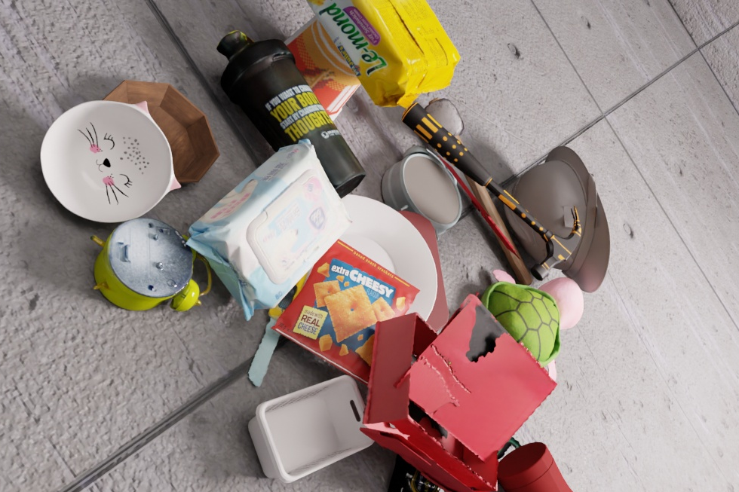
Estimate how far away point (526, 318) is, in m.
0.97
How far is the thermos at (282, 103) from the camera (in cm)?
84.0
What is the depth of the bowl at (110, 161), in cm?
67.1
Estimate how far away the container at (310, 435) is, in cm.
71.8
